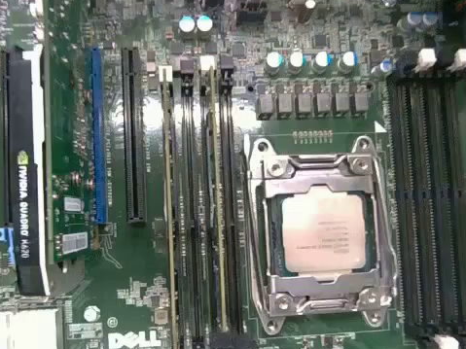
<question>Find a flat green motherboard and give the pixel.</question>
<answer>(141, 285)</answer>
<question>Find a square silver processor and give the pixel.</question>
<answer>(323, 229)</answer>
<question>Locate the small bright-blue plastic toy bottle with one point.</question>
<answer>I can't tell, because I don't see any small bright-blue plastic toy bottle.</answer>
